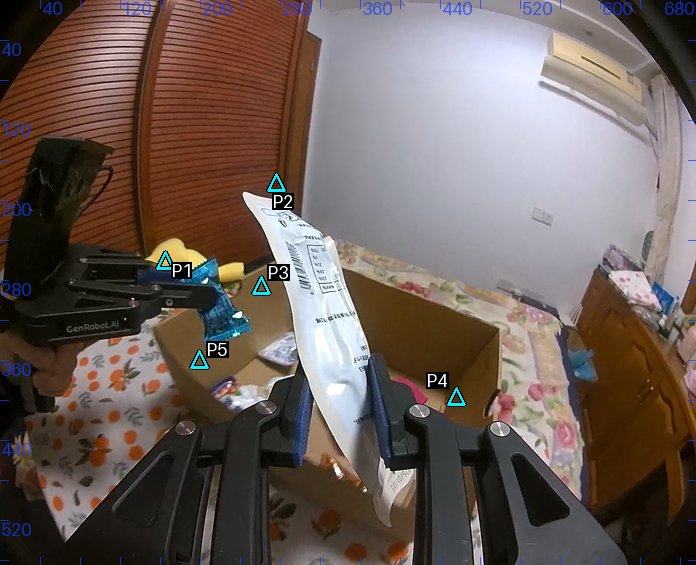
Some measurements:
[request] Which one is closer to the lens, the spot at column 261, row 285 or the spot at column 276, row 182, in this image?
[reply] The spot at column 261, row 285
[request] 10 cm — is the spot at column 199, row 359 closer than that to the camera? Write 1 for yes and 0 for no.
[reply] 0
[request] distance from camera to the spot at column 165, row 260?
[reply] ~61 cm
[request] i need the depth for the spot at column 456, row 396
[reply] ~29 cm
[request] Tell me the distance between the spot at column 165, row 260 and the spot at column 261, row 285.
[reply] ~47 cm
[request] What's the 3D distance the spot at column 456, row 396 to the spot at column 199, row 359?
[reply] ~31 cm
